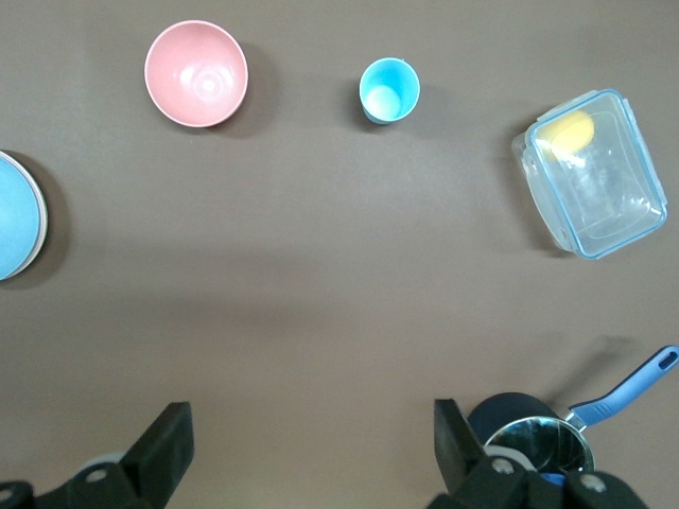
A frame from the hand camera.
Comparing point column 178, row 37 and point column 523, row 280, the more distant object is point column 523, row 280.
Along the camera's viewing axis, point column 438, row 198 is 61.3 centimetres out.
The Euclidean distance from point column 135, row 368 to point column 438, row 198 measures 53.5 centimetres.
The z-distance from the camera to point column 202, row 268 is 61.9 centimetres.
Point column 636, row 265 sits 63.0 centimetres from the camera.
